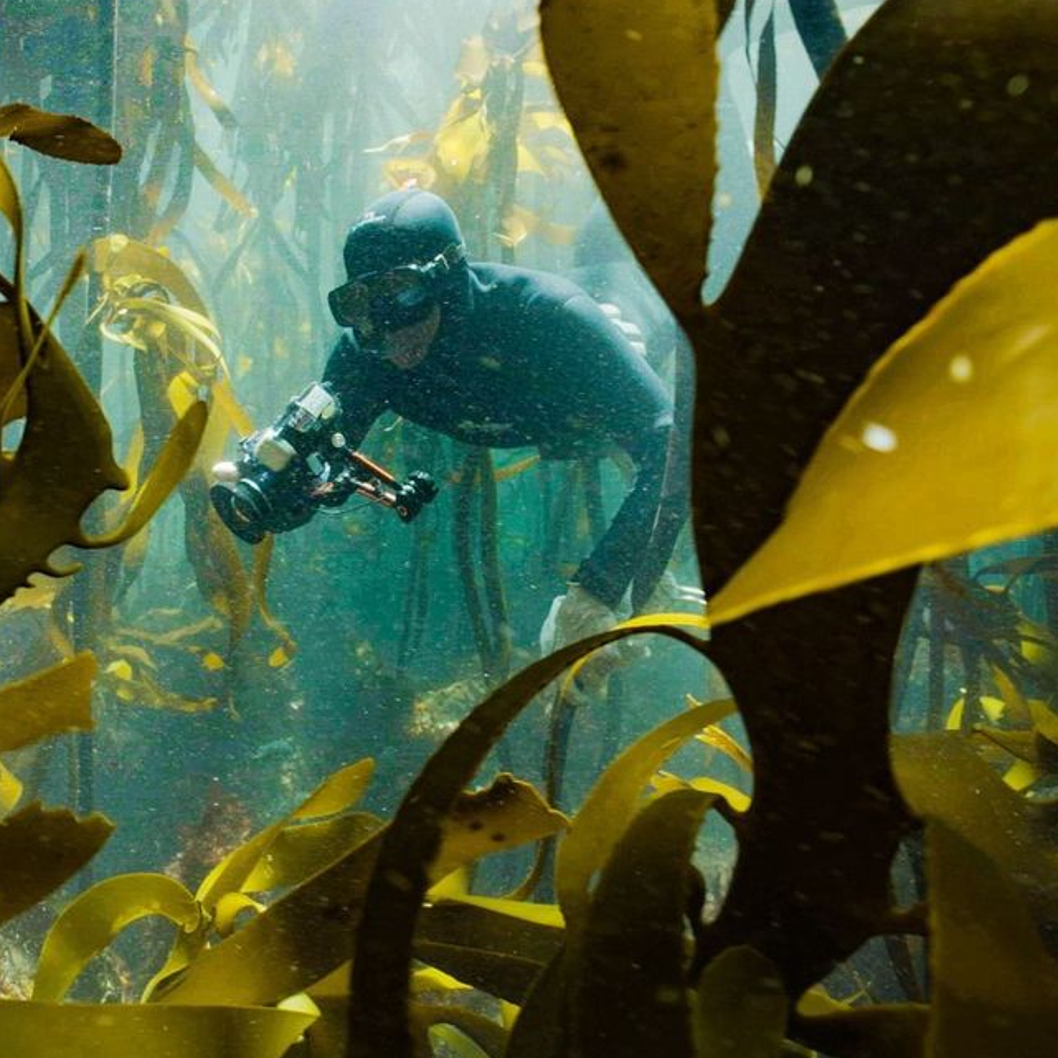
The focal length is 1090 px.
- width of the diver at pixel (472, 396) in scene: 2 feet
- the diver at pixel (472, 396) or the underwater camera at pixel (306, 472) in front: the underwater camera
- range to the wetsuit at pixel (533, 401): 6 feet
